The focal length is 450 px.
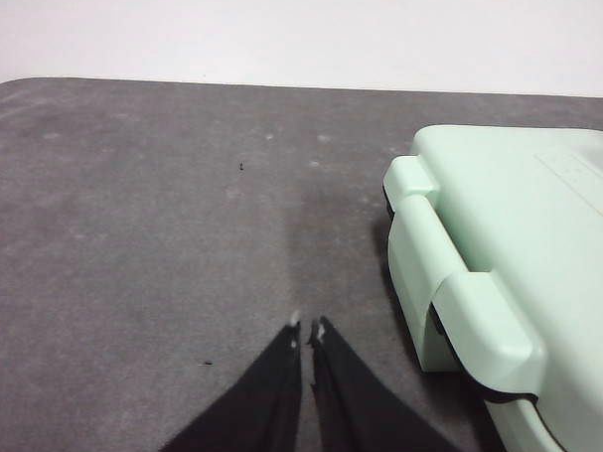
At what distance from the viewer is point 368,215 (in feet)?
1.275

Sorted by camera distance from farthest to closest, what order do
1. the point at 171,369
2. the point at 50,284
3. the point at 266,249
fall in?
1. the point at 266,249
2. the point at 50,284
3. the point at 171,369

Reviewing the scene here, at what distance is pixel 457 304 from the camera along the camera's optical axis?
19.8cm

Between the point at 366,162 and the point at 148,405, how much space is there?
0.329 m

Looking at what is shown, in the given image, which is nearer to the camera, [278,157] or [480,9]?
[278,157]

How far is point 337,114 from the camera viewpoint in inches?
23.44

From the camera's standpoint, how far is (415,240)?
0.247m

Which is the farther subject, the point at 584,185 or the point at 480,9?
the point at 480,9

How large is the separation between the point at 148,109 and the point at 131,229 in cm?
27.3

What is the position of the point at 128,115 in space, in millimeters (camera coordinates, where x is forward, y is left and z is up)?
(551, 209, 134)

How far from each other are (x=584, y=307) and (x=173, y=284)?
0.234 meters

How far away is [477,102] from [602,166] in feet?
1.362

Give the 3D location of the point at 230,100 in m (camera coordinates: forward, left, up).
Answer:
(0.620, 0.096, 0.172)

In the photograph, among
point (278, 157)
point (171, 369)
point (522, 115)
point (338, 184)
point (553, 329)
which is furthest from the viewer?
point (522, 115)

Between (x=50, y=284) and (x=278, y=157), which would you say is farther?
(x=278, y=157)

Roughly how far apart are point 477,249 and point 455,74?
54.8 centimetres

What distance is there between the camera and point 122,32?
627 millimetres

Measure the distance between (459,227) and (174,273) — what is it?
0.188 meters

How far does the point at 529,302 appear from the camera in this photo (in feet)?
0.604

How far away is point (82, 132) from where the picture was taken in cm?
50.0

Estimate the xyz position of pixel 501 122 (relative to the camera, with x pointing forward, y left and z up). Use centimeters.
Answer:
(60.0, -26.6, 13.8)

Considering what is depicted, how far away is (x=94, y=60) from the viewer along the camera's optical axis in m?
0.644

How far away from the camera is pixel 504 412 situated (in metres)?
0.193
